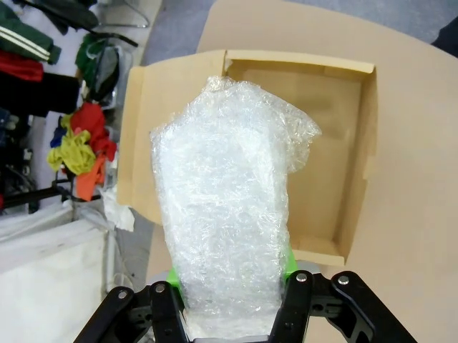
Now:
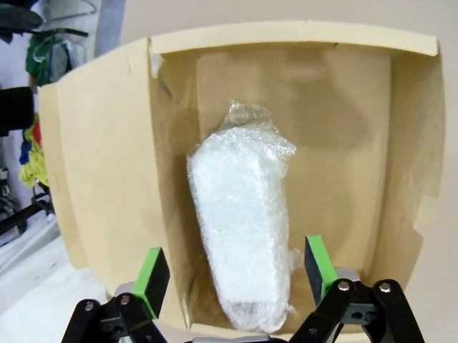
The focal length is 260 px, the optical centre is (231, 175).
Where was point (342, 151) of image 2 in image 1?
[325, 137]
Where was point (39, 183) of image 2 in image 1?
[63, 168]
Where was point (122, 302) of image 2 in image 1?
on the gripper
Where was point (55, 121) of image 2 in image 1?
[139, 91]
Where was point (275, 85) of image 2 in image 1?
[288, 92]
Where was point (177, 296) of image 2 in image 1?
hidden
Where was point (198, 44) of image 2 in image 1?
[251, 58]
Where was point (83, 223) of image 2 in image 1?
[144, 161]
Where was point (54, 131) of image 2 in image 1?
[137, 97]
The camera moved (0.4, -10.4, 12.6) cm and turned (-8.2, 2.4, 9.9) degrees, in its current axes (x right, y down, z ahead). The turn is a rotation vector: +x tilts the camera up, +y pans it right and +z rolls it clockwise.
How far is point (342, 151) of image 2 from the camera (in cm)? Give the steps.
Same point in image 1: (325, 137)
Lens distortion: too large to triangulate
Depth by eye ≈ 22.0 cm
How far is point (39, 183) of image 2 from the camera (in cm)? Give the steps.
Same point in image 1: (63, 168)
Lens distortion: too large to triangulate
Depth by eye ≈ 130.4 cm
